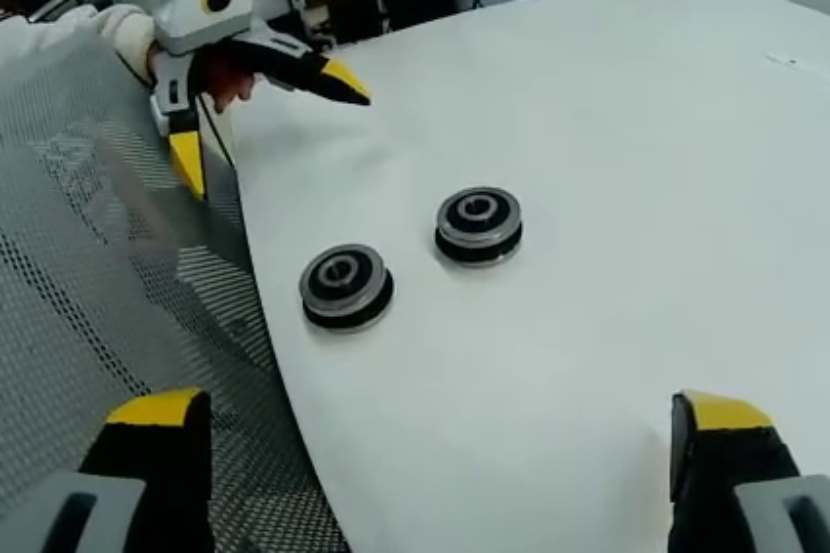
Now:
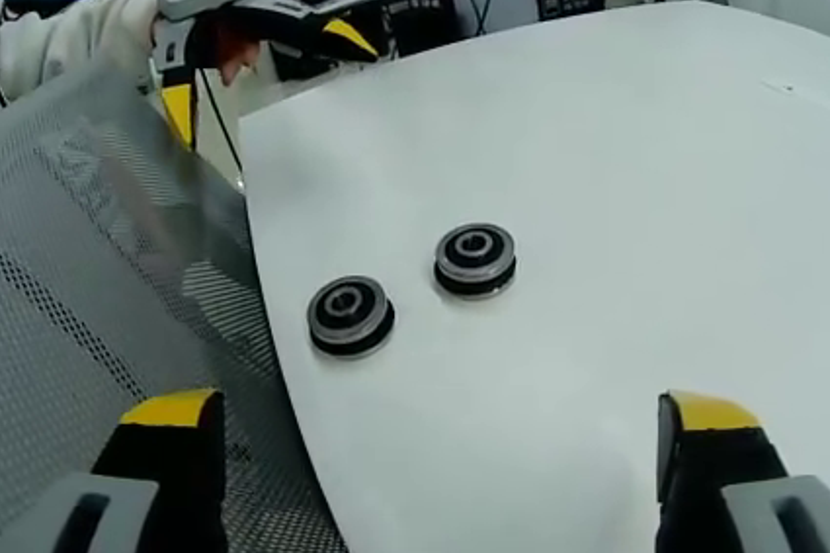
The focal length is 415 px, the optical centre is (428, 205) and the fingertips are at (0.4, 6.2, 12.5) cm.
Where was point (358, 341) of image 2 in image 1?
[354, 313]
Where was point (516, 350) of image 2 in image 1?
[524, 321]
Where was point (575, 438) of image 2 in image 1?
[585, 417]
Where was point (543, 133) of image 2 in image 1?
[546, 100]
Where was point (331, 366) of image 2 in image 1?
[325, 341]
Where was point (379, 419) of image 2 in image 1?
[378, 398]
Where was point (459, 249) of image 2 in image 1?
[462, 213]
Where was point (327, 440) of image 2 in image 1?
[322, 422]
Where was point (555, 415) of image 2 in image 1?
[566, 391]
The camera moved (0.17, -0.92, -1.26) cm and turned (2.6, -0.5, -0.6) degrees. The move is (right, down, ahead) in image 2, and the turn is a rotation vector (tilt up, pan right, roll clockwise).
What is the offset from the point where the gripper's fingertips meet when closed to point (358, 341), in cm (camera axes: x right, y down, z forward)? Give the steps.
In image 1: (354, 313)
Lens distortion: small
Corrected for the turn = (354, 313) rotated by (-2.6, 0.5, 0.6) degrees = (356, 332)
Parallax in y = 332 - 341 = -9 px, too small to triangulate
Depth by eye ≈ 18.6 cm
Right of the camera ≈ -3.3 cm
Down from the camera ≈ 6.4 cm
From the fingertips = (right, down, depth) - fingertips = (-3.3, 6.4, 18.6) - (0.4, 6.2, 12.5) = (-3.7, 0.2, 6.1) cm
Between the fingers? no
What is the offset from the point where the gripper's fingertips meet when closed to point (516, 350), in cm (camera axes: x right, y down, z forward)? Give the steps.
In image 1: (524, 321)
Lens distortion: too large to triangulate
Depth by eye ≈ 17.9 cm
Right of the camera ≈ 4.0 cm
Down from the camera ≈ 6.7 cm
From the fingertips = (right, down, depth) - fingertips = (4.0, 6.7, 17.9) - (0.4, 6.2, 12.5) = (3.6, 0.5, 5.4) cm
Between the fingers? no
